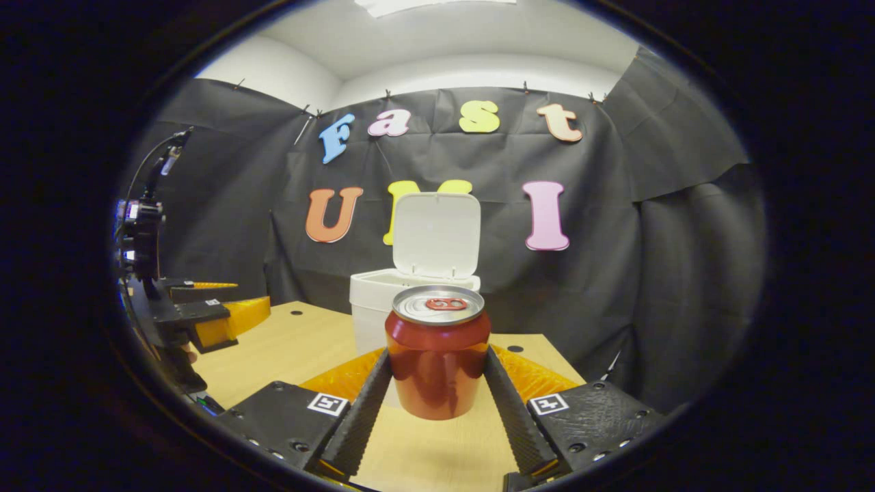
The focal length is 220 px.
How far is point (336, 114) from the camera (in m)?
0.99
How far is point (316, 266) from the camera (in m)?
0.91
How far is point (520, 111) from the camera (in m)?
0.79
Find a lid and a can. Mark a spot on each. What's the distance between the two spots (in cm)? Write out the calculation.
Lid: at (435, 248), depth ≈ 47.7 cm
Can: at (439, 326), depth ≈ 10.0 cm
Difference across the image ≈ 5.2 cm
Depth difference = 47.7 − 10.0 = 37.7 cm
Distance = √(difference across the image² + depth difference²) = √(5.2² + 37.7²) = 38.1 cm
